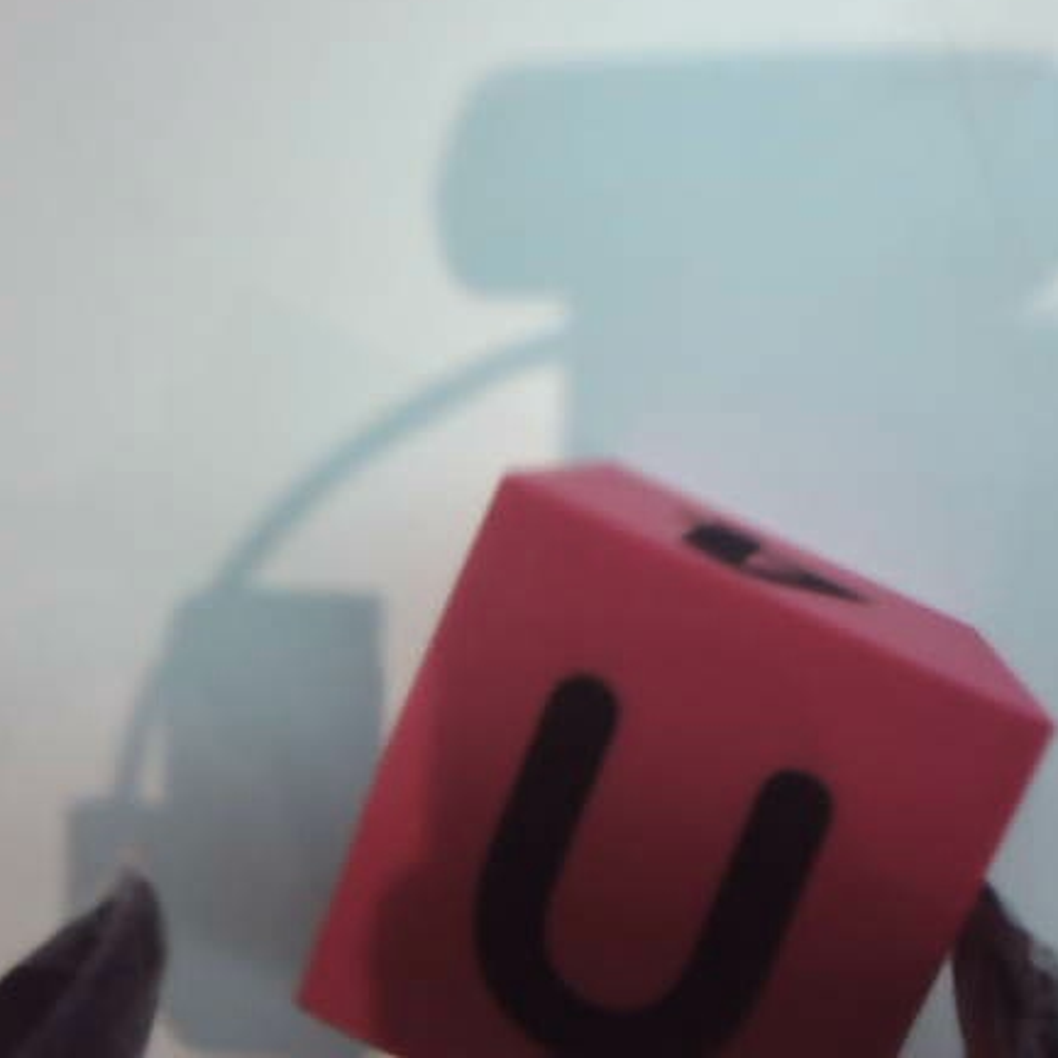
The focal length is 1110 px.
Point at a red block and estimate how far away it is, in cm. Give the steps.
Position in the image: (700, 778)
Edge pixels: (405, 716), (947, 952)
Span in the image = √((947 − 405)² + (952 − 716)²) = 591 px
True span ≈ 4.8 cm
Distance = focal length × true span / span in the image = 1110 × 4.8 / 591 = 9.0 cm
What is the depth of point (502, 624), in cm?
9.2
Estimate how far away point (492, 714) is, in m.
0.09
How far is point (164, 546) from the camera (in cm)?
15.1
